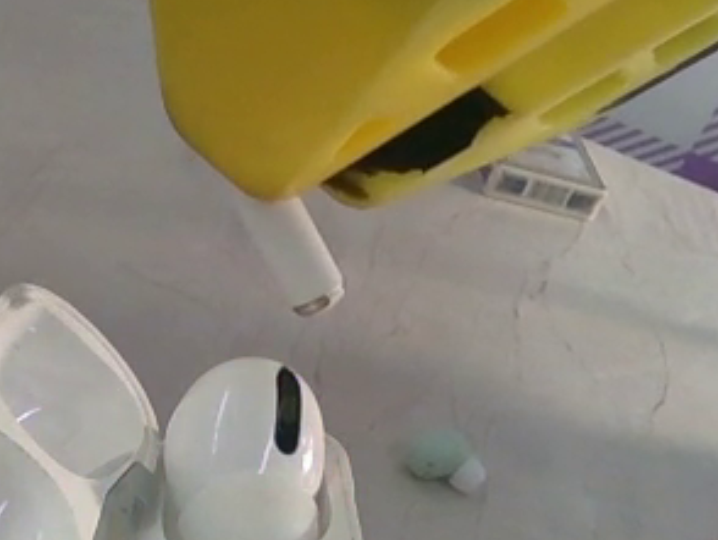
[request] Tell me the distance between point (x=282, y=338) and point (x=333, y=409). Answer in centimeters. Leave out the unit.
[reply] 3.7
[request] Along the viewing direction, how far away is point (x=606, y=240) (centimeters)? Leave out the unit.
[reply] 49.9
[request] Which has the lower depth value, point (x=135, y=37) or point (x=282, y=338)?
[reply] point (x=282, y=338)
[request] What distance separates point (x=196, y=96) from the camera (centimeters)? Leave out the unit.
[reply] 8.6
